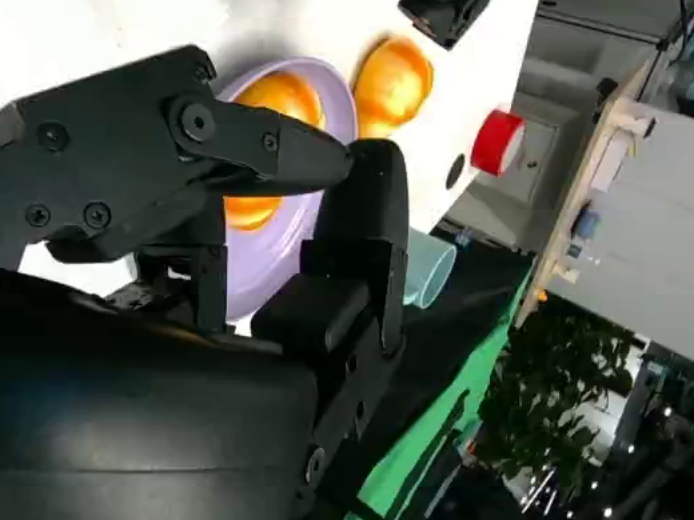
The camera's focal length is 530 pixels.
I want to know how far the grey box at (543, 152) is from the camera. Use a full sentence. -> Measured from the camera, the grey box at (543, 152) is 2195 mm away.
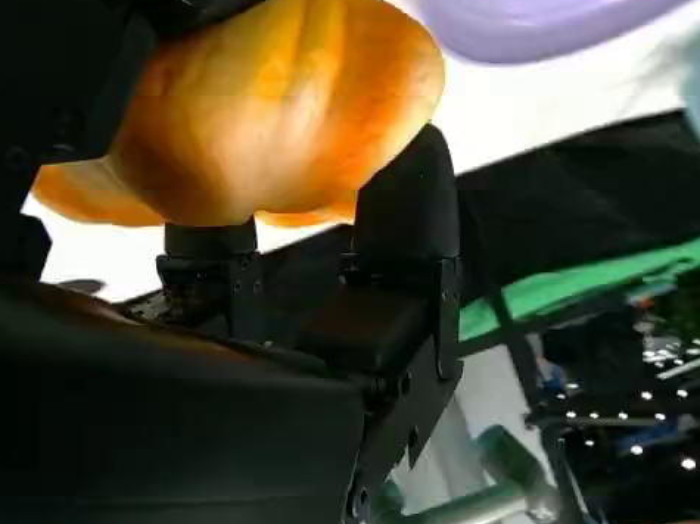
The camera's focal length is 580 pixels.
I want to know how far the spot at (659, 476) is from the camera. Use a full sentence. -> Measured from the camera, the spot at (659, 476) is 4571 mm away.
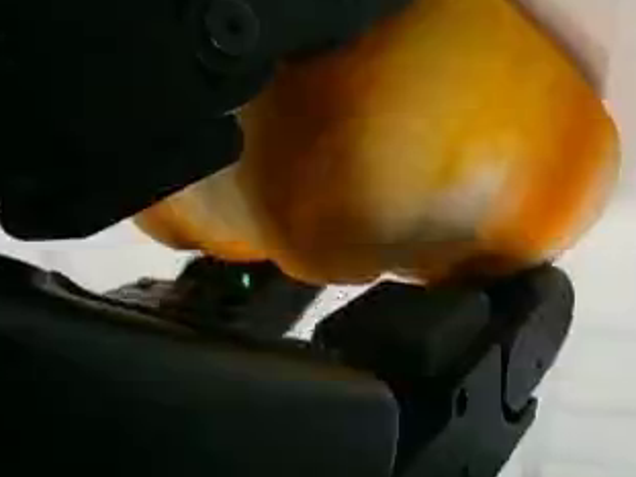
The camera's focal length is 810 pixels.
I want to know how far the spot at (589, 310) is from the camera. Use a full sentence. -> Measured from the camera, the spot at (589, 310) is 258 mm away.
